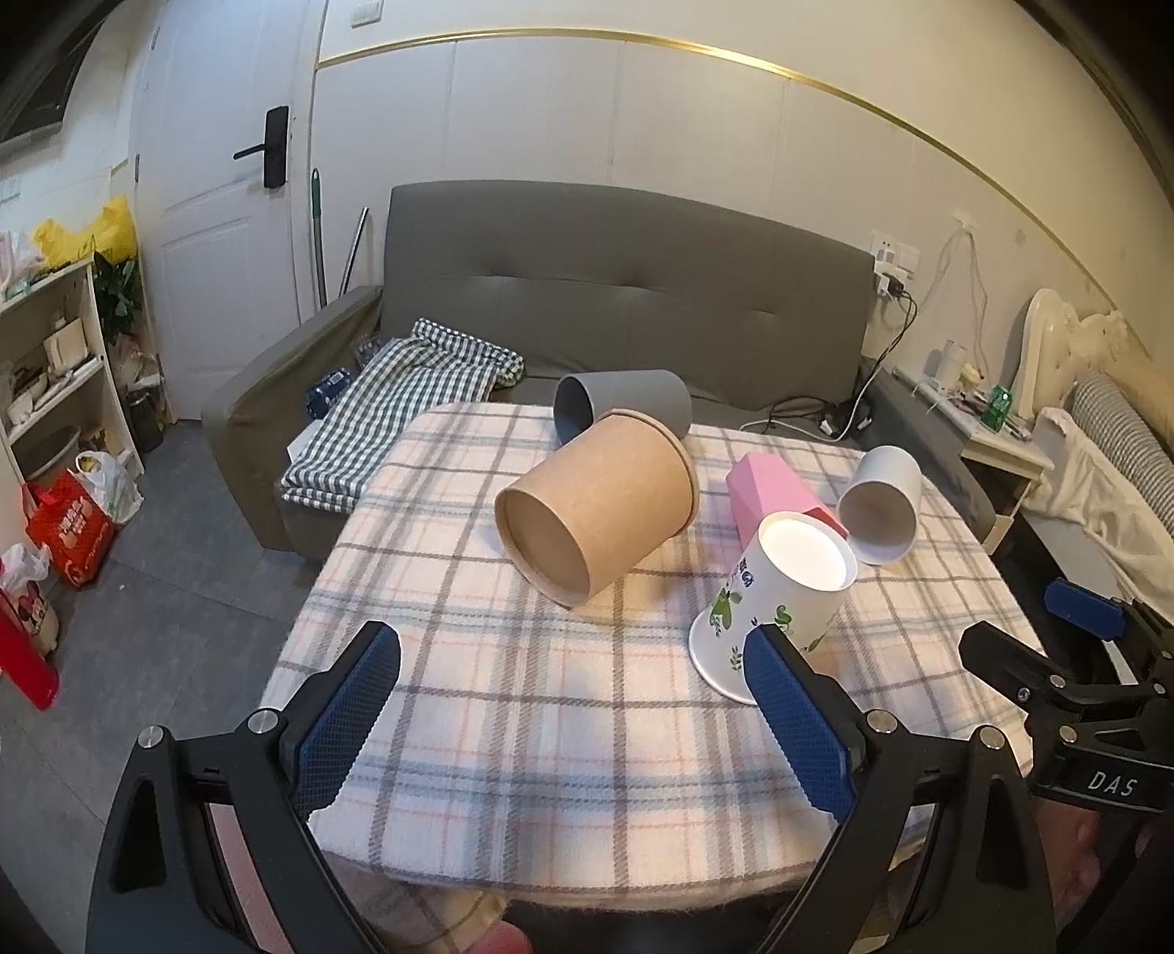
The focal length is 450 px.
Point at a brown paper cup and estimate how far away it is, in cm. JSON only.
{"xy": [577, 521], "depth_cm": 20.6}
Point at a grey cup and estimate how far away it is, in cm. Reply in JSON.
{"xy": [613, 395], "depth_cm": 32.9}
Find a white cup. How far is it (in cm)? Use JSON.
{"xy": [792, 577], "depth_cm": 16.8}
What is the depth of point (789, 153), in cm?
73.4
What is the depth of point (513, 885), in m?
0.128
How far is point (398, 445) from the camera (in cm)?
36.0
